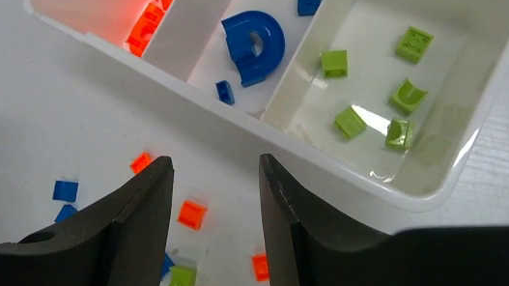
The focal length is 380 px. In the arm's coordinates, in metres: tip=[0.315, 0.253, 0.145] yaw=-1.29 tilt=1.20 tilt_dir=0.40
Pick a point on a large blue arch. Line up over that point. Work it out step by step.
Large blue arch: pixel (254, 45)
Where the gripper would land: (277, 192)
Offset right in the image: about -0.008 m
Offset up in the image: about 0.102 m
Image right, in the arm's axes = (cos(yaw), sin(yaw)) = (cos(-1.29), sin(-1.29)) = (0.277, -0.961)
Image up, in the arm's axes = (-sin(yaw), cos(yaw)) = (0.961, 0.277)
Move = offset right * image right + offset up * image up = -0.008 * (0.277, -0.961) + 0.102 * (0.961, 0.277) = (0.096, 0.036) m
Target = tip + move = (0.315, 0.253) + (0.096, 0.036) = (0.411, 0.289) m
Distance to move = sqrt(0.096^2 + 0.036^2) = 0.103 m
Lined up before the move (within 0.02 m)? 0.103 >= 0.02, so no
